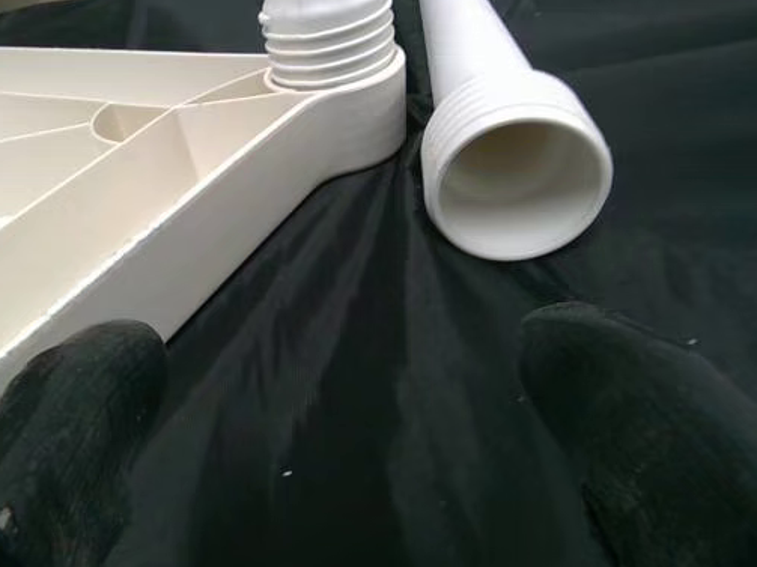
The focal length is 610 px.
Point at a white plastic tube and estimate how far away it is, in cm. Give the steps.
Location: (327, 12)
Edges: (264, 6), (390, 6)
Size in the image = 390 − 264 = 126 px
True size ≈ 4.6 cm
Depth = focal length × true size ÷ size in the image = 610 × 4.6 ÷ 126 = 22.3 cm
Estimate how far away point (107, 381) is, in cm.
7.8
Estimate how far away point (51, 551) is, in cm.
6.2
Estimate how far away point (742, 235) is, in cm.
17.7
